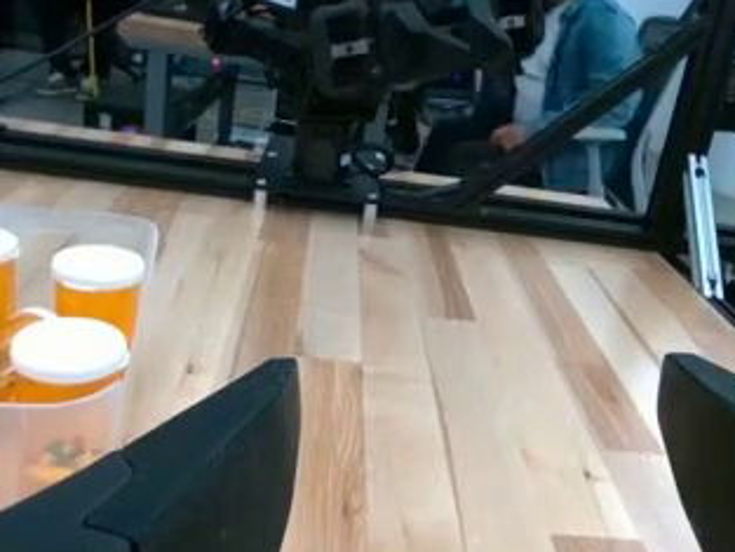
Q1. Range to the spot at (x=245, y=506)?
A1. about 86 mm

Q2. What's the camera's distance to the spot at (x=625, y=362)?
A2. about 544 mm

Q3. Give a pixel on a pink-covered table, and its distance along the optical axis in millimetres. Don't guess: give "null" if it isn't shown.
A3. null

